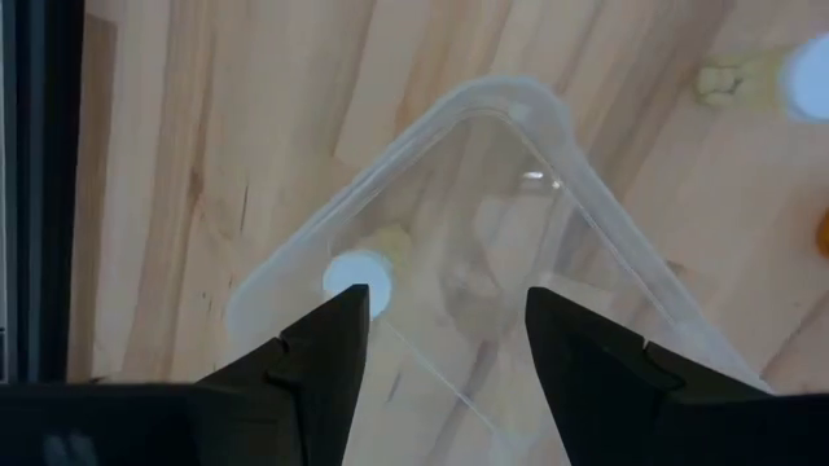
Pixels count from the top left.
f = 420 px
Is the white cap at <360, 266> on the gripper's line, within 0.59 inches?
Nope.
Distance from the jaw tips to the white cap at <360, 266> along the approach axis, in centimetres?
Approx. 4.4 centimetres.
